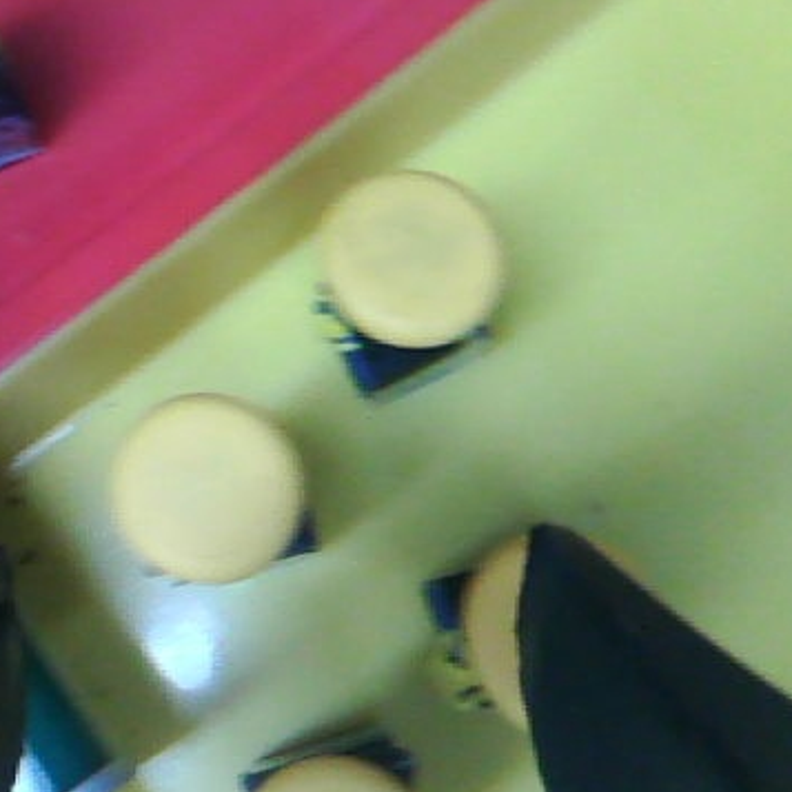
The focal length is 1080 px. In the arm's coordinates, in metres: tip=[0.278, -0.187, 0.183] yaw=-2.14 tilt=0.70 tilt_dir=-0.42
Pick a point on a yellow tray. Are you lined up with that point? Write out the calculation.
Yellow tray: pixel (708, 120)
Going straight down, the gripper lands at: (361, 660)
Error right in the picture ≈ 0.103 m
Error up in the picture ≈ 0.140 m
Picture right, in the arm's axes = (cos(yaw), sin(yaw)) = (cos(-2.14), sin(-2.14)) = (-0.539, -0.842)
Picture up, in the arm's axes = (-sin(yaw), cos(yaw)) = (0.842, -0.539)
Move = error right × picture right + error up × picture up = 0.103 × (-0.539, -0.842) + 0.140 × (0.842, -0.539) = (0.062, -0.162) m
Target = tip + move = (0.278, -0.187) + (0.062, -0.162) = (0.340, -0.349) m
Distance to move = √(0.062² + (-0.162)²) = 0.173 m
Lined up (within 0.02 m)? 0.173 ≥ 0.02, so no
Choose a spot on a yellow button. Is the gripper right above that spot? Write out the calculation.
Yellow button: pixel (413, 258)
Going straight down, the gripper lands at: (361, 660)
Error right in the picture ≈ 0.018 m
Error up in the picture ≈ 0.077 m
Picture right, in the arm's axes = (cos(yaw), sin(yaw)) = (cos(-2.14), sin(-2.14)) = (-0.539, -0.842)
Picture up, in the arm's axes = (-sin(yaw), cos(yaw)) = (0.842, -0.539)
Move = error right × picture right + error up × picture up = 0.018 × (-0.539, -0.842) + 0.077 × (0.842, -0.539) = (0.055, -0.057) m
Target = tip + move = (0.278, -0.187) + (0.055, -0.057) = (0.333, -0.244) m
Distance to move = √(0.055² + (-0.057)²) = 0.079 m
Lined up (within 0.02 m)? 0.079 ≥ 0.02, so no
